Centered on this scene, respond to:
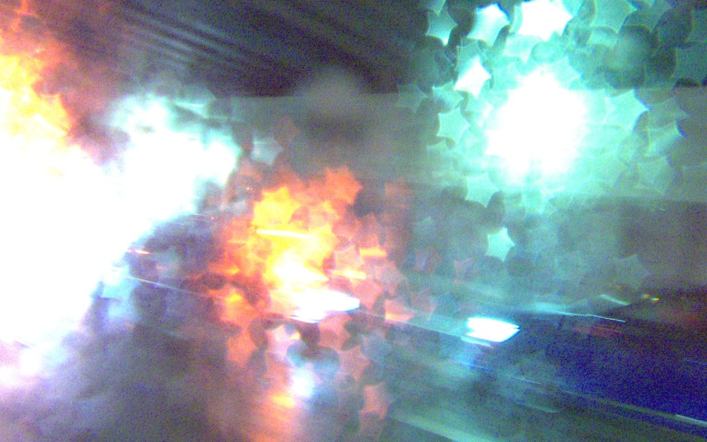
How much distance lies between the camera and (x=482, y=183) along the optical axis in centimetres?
1135

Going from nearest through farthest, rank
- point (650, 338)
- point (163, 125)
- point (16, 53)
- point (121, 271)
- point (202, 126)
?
point (650, 338) < point (121, 271) < point (202, 126) < point (163, 125) < point (16, 53)

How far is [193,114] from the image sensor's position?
17.3 m

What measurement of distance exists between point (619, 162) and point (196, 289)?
8072mm

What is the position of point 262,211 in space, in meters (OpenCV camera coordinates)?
(-2.70, -0.27, 15.14)

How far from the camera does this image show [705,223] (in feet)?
29.4

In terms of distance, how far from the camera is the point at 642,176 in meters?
9.59

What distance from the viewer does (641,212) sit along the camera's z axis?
955 cm

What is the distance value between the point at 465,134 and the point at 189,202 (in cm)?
960

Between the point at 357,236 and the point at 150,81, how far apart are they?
10.8m

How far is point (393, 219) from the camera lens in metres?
12.6

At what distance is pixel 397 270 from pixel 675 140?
6.33m

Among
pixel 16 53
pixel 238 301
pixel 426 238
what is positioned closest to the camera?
pixel 238 301

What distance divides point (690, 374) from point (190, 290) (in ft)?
19.9

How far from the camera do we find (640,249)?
9.48 metres

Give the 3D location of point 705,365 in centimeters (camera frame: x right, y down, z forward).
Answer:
(300, 119, 426)

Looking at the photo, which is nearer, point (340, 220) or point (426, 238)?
point (426, 238)

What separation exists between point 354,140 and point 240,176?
14.0ft

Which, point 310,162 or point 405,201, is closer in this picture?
point 405,201

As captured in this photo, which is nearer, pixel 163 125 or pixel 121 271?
pixel 121 271

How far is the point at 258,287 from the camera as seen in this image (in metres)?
6.53

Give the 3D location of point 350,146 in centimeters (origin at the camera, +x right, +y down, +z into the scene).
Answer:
(-9, -188, 1349)

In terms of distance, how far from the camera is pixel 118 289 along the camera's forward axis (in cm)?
814
